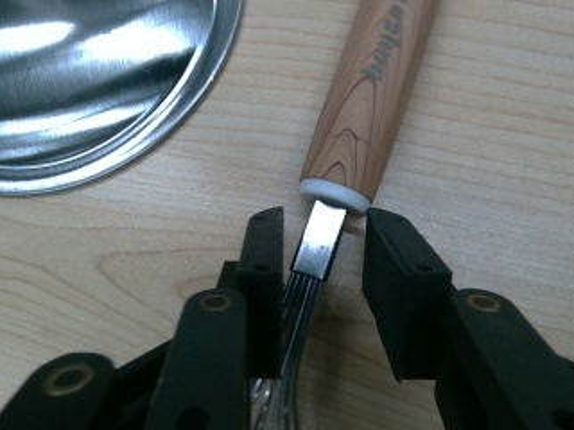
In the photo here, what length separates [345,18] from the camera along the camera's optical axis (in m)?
0.132

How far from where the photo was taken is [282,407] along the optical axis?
93 mm

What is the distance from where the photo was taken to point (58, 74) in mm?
132

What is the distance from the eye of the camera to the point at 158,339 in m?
0.118

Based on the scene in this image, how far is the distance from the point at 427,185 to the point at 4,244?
0.138 metres

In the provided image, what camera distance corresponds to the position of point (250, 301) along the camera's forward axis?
0.072 meters

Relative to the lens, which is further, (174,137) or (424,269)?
(174,137)

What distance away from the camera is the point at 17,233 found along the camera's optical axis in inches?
5.10

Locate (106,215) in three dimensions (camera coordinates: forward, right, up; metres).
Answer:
(0.127, -0.059, 0.000)

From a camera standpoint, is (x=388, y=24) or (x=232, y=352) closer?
(x=232, y=352)

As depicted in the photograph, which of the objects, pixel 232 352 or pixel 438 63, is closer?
pixel 232 352

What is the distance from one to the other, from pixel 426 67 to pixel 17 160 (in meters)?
0.139

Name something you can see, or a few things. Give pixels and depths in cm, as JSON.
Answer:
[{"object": "whisk", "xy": [366, 99], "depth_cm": 10.5}]

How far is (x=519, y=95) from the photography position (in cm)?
12.1

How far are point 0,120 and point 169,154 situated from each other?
0.197 feet

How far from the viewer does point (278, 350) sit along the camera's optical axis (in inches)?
2.96

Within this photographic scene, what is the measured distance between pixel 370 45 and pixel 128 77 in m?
0.080

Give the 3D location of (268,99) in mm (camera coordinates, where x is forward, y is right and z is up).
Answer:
(129, -6, 38)
